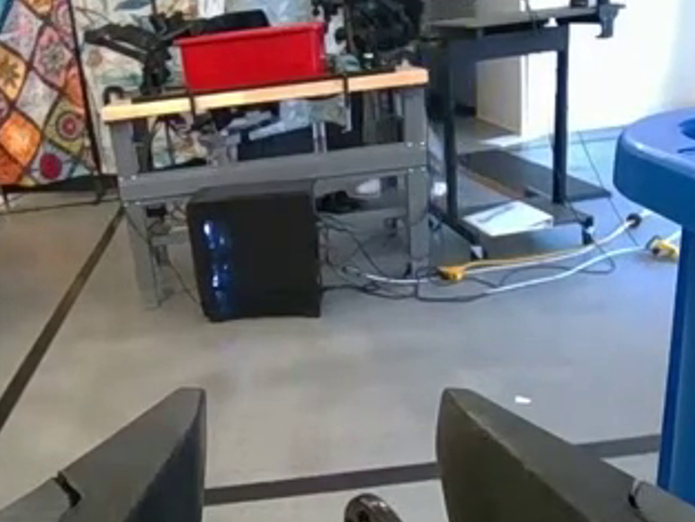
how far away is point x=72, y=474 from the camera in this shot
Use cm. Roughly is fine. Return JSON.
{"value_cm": 7}

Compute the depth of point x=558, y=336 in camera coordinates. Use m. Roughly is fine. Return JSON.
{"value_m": 2.48}

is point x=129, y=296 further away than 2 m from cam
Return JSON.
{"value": true}

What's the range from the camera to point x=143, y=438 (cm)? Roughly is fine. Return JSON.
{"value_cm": 8}

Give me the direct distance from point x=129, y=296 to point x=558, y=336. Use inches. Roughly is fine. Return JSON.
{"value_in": 69}

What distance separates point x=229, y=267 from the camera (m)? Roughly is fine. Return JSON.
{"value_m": 2.68}

